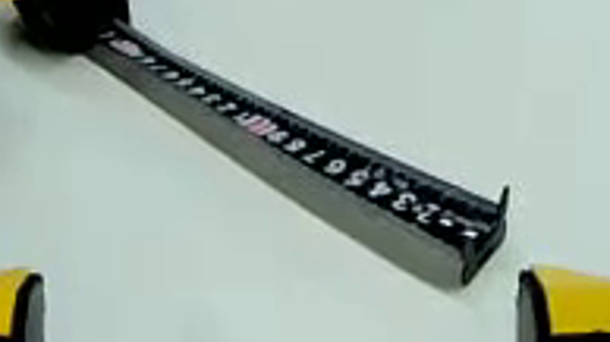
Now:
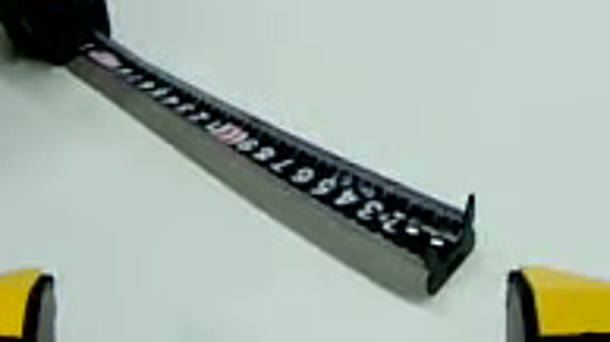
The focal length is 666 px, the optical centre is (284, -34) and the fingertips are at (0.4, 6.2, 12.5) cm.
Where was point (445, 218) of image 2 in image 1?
[478, 209]
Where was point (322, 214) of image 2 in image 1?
[355, 206]
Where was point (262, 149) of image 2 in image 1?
[293, 140]
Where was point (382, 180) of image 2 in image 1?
[415, 172]
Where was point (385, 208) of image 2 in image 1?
[419, 200]
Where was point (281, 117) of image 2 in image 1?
[308, 109]
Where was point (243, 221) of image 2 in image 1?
[273, 212]
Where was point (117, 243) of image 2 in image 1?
[136, 235]
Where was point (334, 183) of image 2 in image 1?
[367, 175]
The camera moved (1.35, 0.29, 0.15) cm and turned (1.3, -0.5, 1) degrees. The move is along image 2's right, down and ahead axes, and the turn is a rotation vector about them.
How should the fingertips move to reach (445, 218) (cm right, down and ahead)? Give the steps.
Same point in image 1: (478, 209)
Lens distortion: too large to triangulate
Depth ≈ 18.3 cm
Right of the camera ≈ 4.7 cm
Down from the camera ≈ 7.5 cm
Offset = (right, down, depth) − fingertips = (4.7, 7.5, 18.3) − (0.4, 6.2, 12.5) = (4.3, 1.3, 5.8) cm
If I closed now, would that point be between the fingertips? no
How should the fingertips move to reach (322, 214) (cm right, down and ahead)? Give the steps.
Same point in image 1: (355, 206)
Lens distortion: significant, but it mostly cancels in the depth
Corrected for the turn = (355, 206) rotated by (-1.3, 0.5, -1) degrees = (366, 222)
Disparity in x = 366 − 322 = 44 px
Pixels from centre = 366 − 284 = 82 px
Depth = (focal length × move right − pixels from centre × move ahead) / disparity = (666 × 1.35 − 82 × 0.15) / 44 = (899.1 − 12.3) / 44 = 886.8 / 44 = 20.2 cm
Right of the camera ≈ 1.2 cm
Down from the camera ≈ 7.9 cm
Offset = (right, down, depth) − fingertips = (1.2, 7.9, 20.2) − (0.4, 6.2, 12.5) = (0.8, 1.7, 7.7) cm
If I closed now, would that point be between the fingertips? no
